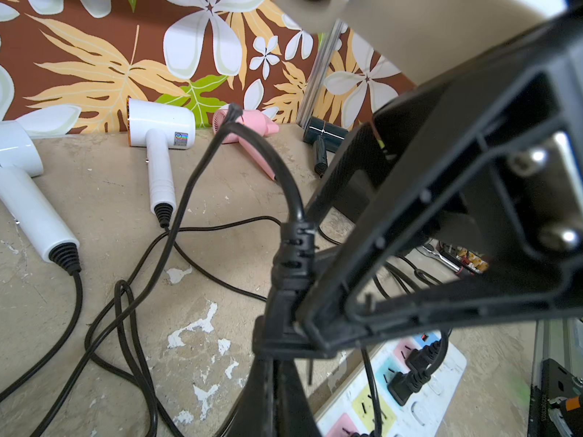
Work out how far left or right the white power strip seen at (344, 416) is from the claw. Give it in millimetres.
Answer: Right: 62 millimetres.
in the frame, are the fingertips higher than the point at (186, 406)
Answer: Yes.
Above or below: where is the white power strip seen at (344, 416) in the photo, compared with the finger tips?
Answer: Below.
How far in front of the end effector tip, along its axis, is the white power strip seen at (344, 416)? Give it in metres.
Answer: 0.056 metres.
